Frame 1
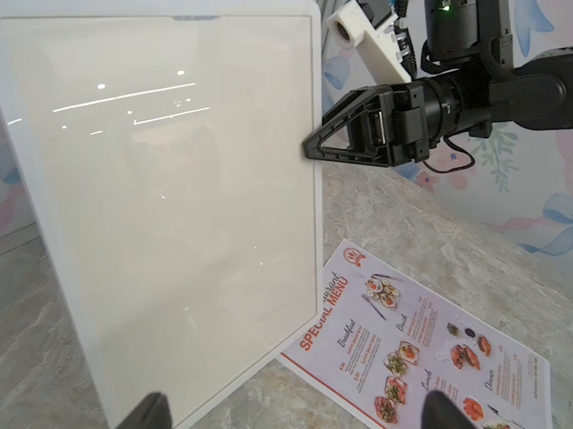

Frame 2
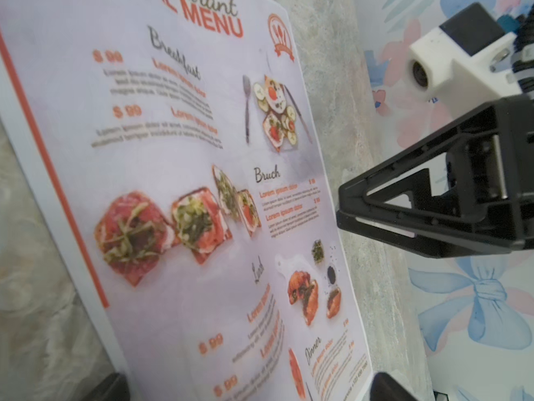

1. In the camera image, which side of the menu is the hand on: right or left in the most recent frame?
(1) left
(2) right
2
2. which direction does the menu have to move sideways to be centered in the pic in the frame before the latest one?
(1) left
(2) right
1
